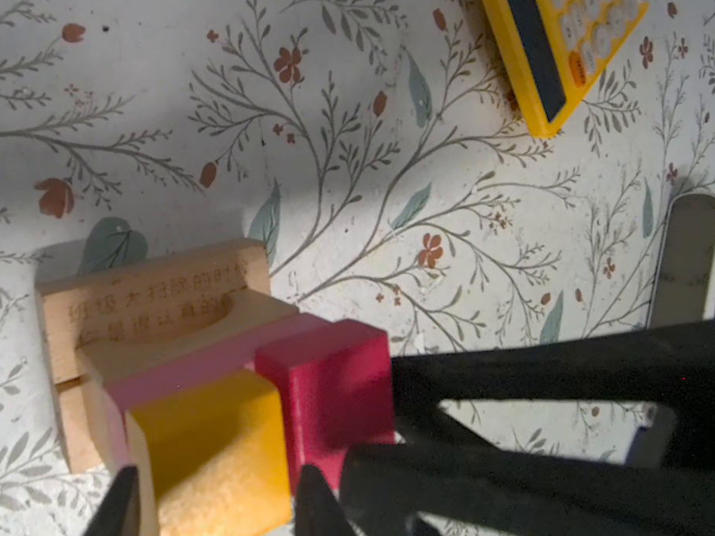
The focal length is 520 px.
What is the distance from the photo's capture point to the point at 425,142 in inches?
9.65

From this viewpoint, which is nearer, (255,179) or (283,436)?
(283,436)

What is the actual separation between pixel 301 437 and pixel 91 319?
69mm

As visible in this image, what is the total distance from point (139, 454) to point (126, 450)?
0.011 meters

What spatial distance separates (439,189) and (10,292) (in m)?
0.185

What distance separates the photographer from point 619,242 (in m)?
0.368

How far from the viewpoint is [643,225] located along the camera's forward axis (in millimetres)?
385

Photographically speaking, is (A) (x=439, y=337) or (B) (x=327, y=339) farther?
(A) (x=439, y=337)

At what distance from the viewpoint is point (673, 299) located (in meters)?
0.393

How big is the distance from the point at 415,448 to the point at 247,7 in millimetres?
142

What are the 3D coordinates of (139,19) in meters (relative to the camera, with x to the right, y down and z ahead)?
(-0.068, -0.074, 0.149)

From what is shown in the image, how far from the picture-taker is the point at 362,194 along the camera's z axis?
0.736 ft

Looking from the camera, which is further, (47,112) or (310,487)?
(47,112)

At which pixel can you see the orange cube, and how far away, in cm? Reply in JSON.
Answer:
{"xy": [204, 436], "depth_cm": 10.4}

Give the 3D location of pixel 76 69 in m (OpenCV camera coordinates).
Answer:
(-0.084, -0.056, 0.138)

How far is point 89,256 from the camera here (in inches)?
5.90

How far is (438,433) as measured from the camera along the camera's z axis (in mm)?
148

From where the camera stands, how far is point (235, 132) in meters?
0.179
